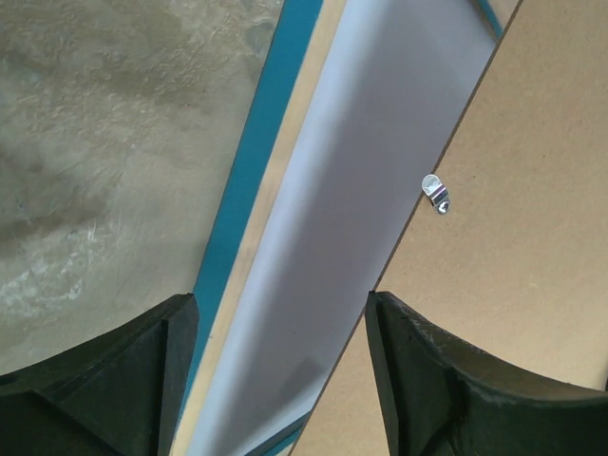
Operator: At what distance from the camera does the spot at pixel [582, 291] appear?
Robot: 262 millimetres
Operator: Is the spot at pixel [22, 373] more in the foreground than the spot at pixel [54, 75]? (yes/no)
Robot: yes
Operator: Which sits closer to the camera, the spot at pixel [55, 258] or the spot at pixel [225, 135], in this frame?
Robot: the spot at pixel [55, 258]
Operator: Let me know the depth of the spot at pixel [411, 430].
Robot: 98 millimetres
Operator: Distance of the spot at pixel [373, 227] from the lens?
Robot: 354 millimetres
